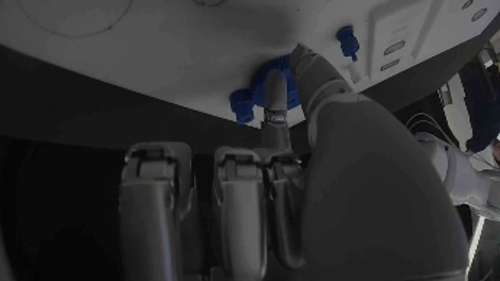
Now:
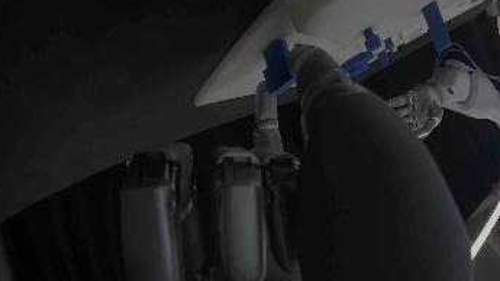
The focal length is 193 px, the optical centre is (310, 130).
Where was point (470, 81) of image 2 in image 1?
[447, 158]
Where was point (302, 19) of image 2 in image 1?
moved
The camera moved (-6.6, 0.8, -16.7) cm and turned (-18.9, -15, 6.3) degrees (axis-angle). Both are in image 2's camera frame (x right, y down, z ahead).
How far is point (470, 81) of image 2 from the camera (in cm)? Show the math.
Match in image 1: (447, 158)
Lens distortion: too large to triangulate
Estimated depth ~ 46.0 cm
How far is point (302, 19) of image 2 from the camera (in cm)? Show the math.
Match in image 1: it moved, so can't triangulate
Estimated depth ~ 9.0 cm
